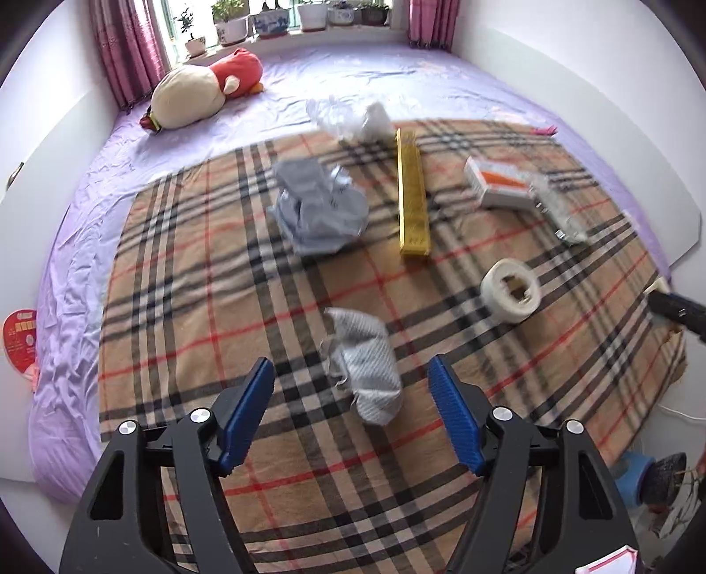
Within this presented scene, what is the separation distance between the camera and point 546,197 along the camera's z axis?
0.198 meters

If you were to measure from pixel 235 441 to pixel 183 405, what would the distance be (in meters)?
0.086

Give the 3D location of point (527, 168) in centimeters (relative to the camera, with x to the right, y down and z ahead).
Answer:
(19.4, -13.4, 23.0)

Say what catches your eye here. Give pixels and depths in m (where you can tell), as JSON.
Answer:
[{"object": "crumpled grey wrapper", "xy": [366, 367], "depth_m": 0.124}, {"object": "white tape roll", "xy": [512, 289], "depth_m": 0.155}, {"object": "clear plastic bag", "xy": [349, 117]}, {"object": "long gold box", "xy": [414, 199], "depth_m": 0.178}, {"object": "plaid cloth", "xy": [185, 309], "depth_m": 0.153}, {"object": "crumpled grey-blue bag", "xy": [318, 208], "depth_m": 0.145}]

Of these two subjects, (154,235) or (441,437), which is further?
(154,235)

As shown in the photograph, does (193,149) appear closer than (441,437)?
No

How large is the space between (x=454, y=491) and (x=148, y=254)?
0.877 ft

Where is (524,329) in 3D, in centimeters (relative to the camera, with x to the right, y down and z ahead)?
(10.9, 2.4, 14.4)

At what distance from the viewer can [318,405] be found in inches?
5.03

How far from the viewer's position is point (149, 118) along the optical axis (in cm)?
67.1

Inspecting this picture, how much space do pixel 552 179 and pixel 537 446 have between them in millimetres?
293

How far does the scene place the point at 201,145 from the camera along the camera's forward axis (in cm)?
68.1

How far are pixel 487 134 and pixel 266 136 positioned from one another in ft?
2.113

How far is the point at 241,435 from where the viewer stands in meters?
0.073

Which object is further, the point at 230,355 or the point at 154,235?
the point at 154,235

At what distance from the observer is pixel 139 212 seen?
20.7 centimetres

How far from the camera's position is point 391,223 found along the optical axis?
0.602ft

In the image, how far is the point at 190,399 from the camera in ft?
0.413
